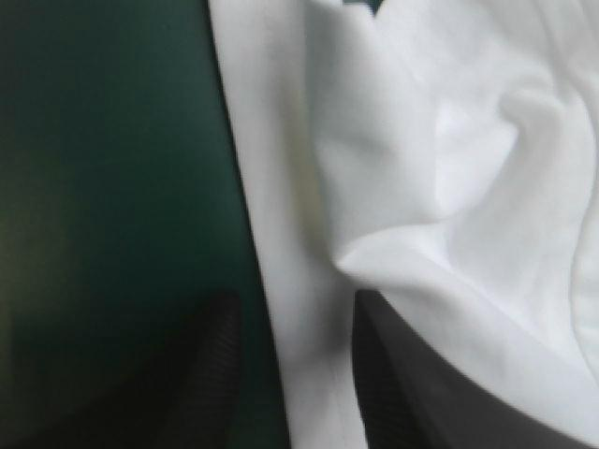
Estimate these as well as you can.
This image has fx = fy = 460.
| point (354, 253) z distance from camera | 12.4 cm |
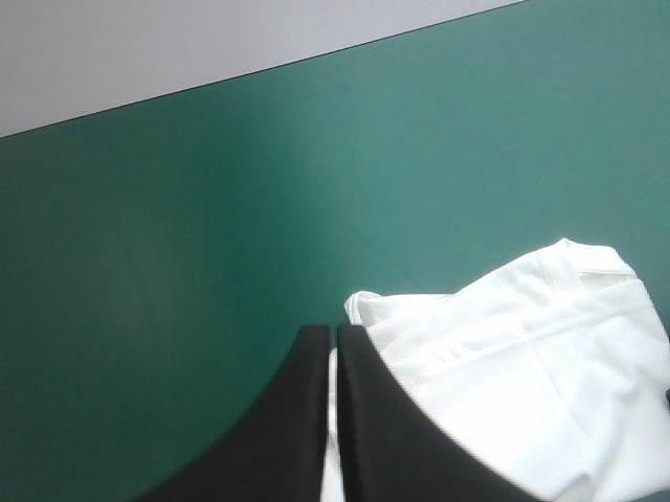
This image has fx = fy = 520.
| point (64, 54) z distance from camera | 57.9 cm |
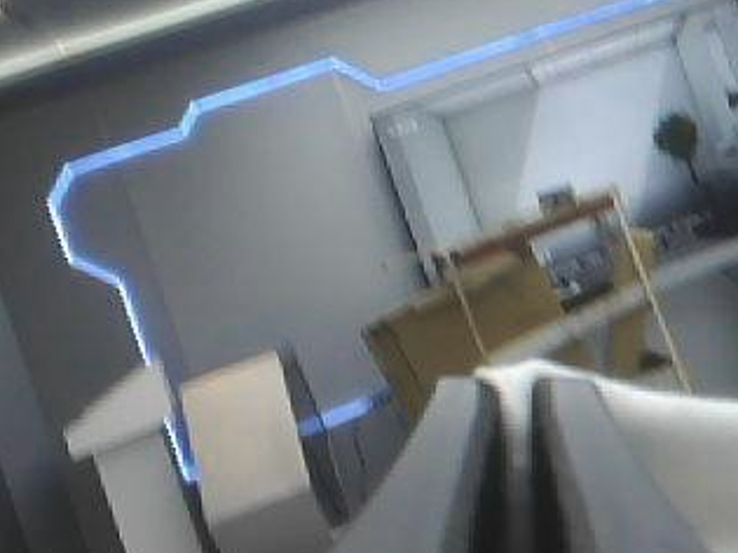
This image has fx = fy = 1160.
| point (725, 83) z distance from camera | 557.1 cm |
